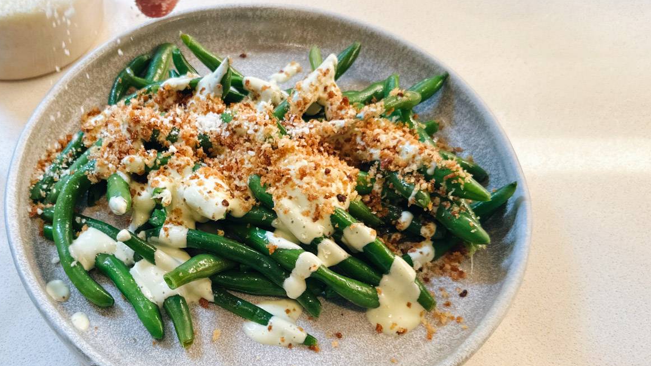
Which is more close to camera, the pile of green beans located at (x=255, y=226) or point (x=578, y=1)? The pile of green beans located at (x=255, y=226) sits closer.
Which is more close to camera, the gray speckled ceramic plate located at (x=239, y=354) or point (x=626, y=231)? The gray speckled ceramic plate located at (x=239, y=354) sits closer.
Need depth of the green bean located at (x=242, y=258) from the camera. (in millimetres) The camera is 377 millimetres from the green bean located at (x=242, y=258).
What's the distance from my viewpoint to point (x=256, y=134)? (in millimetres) Approximately 393 millimetres.
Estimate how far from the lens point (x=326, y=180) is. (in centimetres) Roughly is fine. Estimated at 38 centimetres.
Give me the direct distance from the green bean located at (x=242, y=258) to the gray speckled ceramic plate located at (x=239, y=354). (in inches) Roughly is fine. It's about 2 inches.
